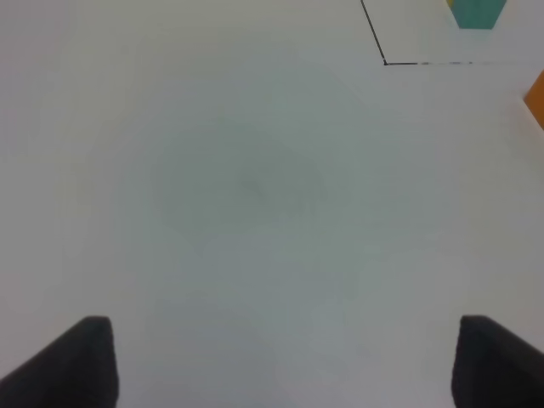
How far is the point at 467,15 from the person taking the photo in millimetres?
573

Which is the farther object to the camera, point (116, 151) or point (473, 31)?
point (473, 31)

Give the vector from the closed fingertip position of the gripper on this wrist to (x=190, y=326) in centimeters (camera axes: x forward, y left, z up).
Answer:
(23.5, 6.3, -5.3)

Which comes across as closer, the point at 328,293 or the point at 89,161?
the point at 328,293

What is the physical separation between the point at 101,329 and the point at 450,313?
0.32 m

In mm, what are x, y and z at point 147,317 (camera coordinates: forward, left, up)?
(359, 90, -76)

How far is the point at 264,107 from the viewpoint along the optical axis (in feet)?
1.60

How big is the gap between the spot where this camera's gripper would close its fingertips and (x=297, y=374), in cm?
23.7

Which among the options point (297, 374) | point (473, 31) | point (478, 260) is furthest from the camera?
point (473, 31)

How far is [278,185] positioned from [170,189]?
90 mm

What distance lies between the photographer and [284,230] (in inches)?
16.16

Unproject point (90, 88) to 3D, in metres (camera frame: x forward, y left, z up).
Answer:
(0.480, 0.172, 0.109)

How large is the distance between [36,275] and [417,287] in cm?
27.9

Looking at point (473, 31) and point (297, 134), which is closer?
point (297, 134)

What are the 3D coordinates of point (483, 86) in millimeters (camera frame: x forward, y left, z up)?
(532, -211, 124)

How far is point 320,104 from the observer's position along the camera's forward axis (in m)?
0.50

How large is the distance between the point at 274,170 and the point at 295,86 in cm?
10.9

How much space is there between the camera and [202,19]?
0.55 m

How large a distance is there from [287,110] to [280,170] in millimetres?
74

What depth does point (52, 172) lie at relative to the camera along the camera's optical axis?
42.2 centimetres

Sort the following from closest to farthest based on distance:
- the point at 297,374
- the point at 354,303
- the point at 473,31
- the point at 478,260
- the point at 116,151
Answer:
the point at 297,374
the point at 354,303
the point at 478,260
the point at 116,151
the point at 473,31

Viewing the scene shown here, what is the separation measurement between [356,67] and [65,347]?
479 millimetres

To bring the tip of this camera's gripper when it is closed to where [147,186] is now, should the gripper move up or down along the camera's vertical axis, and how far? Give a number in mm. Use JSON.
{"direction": "up", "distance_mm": 47}

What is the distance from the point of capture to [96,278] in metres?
0.37

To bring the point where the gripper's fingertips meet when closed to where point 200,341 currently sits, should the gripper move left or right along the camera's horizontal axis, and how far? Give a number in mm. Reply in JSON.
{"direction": "left", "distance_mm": 56}

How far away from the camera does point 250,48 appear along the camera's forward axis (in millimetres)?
534

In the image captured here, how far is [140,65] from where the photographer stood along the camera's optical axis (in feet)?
1.65
